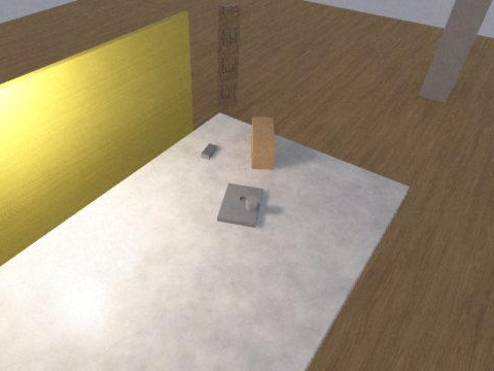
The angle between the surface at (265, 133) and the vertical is 90°.
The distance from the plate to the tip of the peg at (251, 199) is 34 mm.
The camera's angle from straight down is 49°.
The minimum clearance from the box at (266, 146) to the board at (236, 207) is 101 mm.
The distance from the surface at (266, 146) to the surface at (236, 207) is 231 mm.
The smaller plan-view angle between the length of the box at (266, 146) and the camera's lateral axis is 90°.
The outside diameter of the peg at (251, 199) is 31 mm.
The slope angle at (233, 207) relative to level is 0°.
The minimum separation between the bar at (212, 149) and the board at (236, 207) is 147 mm.
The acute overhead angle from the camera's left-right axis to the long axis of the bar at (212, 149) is 68°.
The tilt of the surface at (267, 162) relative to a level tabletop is 90°.
